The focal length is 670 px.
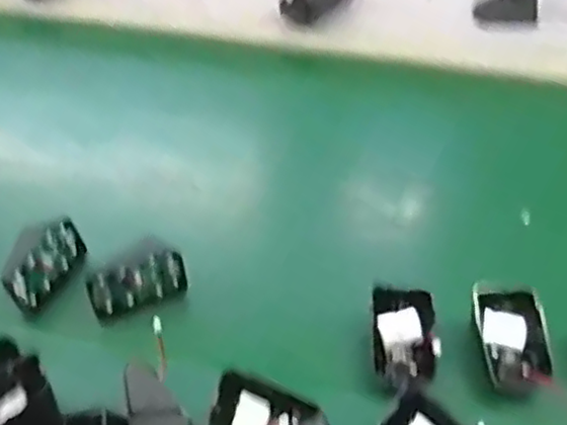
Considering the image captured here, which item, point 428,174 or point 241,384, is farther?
point 428,174

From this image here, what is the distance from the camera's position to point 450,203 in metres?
0.757

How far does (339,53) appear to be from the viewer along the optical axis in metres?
0.743

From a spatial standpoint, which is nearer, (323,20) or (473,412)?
(473,412)

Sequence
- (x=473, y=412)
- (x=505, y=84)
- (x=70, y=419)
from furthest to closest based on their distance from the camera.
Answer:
(x=505, y=84) → (x=473, y=412) → (x=70, y=419)

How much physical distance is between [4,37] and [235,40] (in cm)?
32.9

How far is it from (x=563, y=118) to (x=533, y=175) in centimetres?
6.5

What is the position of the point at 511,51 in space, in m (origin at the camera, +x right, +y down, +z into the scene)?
(0.250, -0.177, 0.751)

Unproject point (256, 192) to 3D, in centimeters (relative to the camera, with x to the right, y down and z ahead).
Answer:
(-2.6, -1.9, 64.9)

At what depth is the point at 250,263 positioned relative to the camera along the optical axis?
0.541 m

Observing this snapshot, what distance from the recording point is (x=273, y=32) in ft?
2.429

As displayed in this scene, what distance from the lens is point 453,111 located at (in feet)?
2.438

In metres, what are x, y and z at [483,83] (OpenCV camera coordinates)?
(0.214, -0.138, 0.730)

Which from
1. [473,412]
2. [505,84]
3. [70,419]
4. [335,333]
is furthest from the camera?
[505,84]

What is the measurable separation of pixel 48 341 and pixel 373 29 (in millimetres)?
490

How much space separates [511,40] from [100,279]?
54.0cm

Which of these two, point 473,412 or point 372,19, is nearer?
point 473,412

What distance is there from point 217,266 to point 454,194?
1.119 feet

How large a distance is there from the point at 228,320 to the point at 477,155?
0.378 metres

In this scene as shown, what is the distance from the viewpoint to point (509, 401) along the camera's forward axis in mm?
472

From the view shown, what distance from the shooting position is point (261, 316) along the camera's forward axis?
1.683ft

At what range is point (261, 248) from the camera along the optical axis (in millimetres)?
559

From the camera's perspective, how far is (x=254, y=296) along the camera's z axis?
0.519 metres
